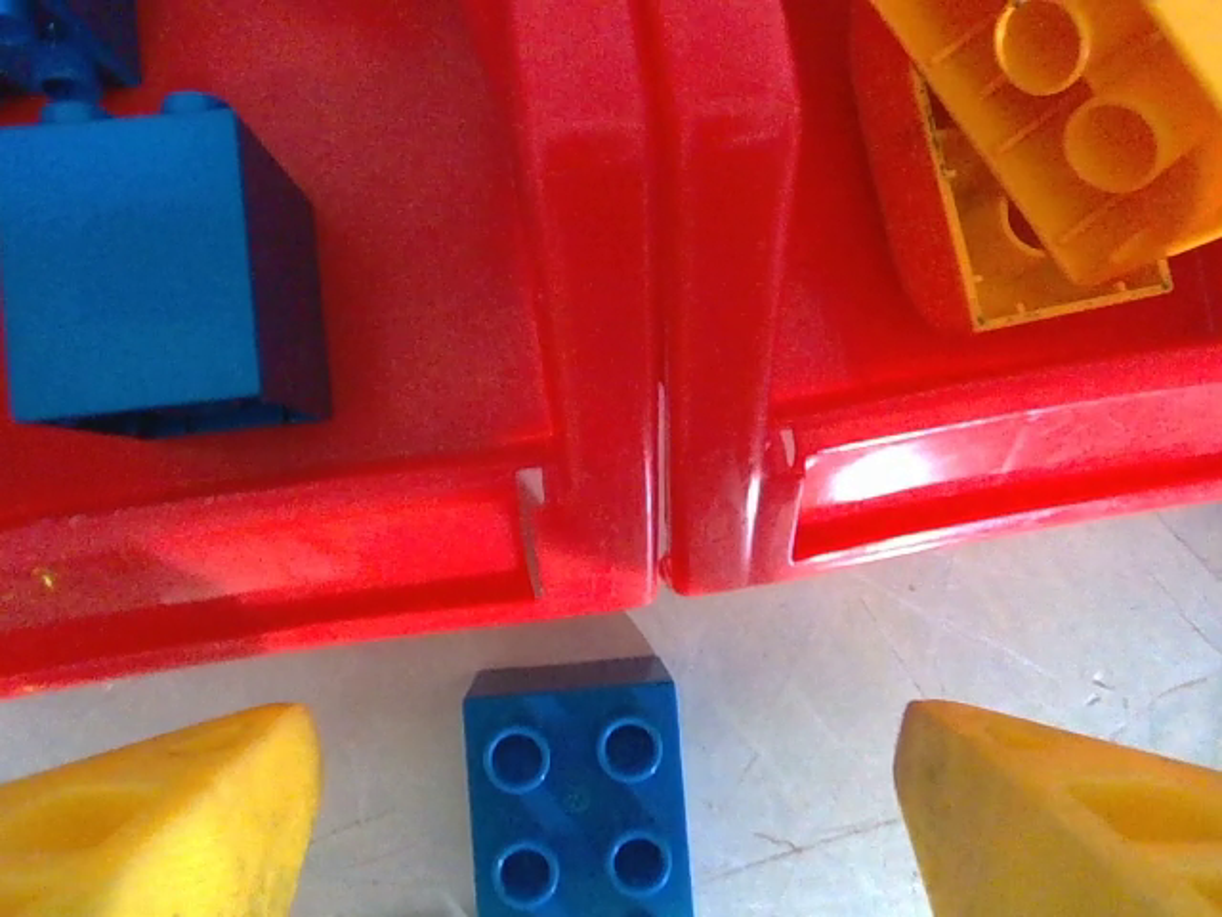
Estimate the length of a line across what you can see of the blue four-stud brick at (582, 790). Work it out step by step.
Actual size ≈ 3.1 cm
Opposite edges: (469, 799), (682, 783)
Apparent size = sqrt((682 - 469)^2 + (799 - 783)^2) = 214 px
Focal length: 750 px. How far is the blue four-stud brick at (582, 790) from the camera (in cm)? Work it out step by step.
Depth = focal length * actual size / apparent size = 750 * 3.1 / 214 = 10.9 cm
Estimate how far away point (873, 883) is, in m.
0.13
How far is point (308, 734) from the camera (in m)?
0.09
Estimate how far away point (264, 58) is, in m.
0.13
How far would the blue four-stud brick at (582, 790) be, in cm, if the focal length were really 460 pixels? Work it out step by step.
Depth = focal length * actual size / apparent size = 460 * 3.1 / 214 = 6.7 cm
